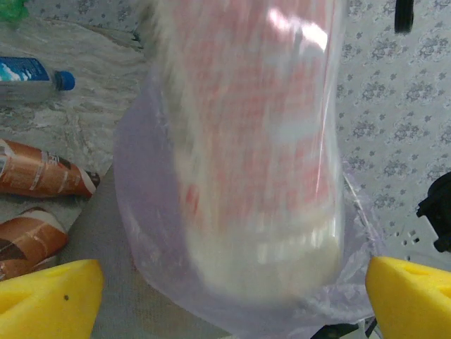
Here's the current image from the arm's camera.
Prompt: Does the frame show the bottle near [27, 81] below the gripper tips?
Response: no

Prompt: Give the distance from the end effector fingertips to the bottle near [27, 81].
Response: approx. 430mm

